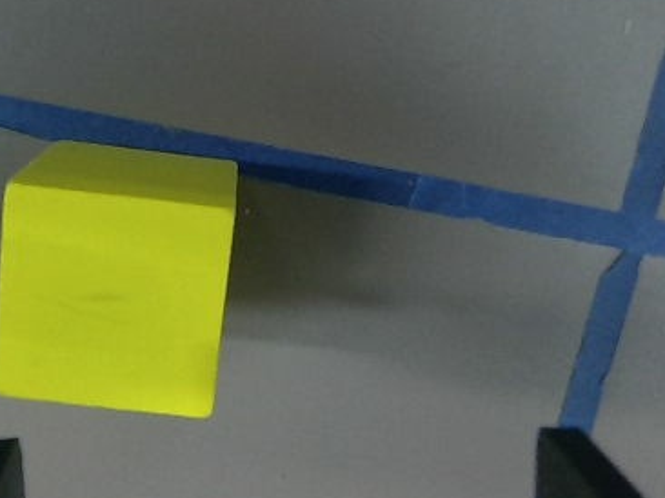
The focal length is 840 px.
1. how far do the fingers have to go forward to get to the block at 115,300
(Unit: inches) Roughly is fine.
1 inch
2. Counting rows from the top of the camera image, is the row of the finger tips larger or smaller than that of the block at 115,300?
larger
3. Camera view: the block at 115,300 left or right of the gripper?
left
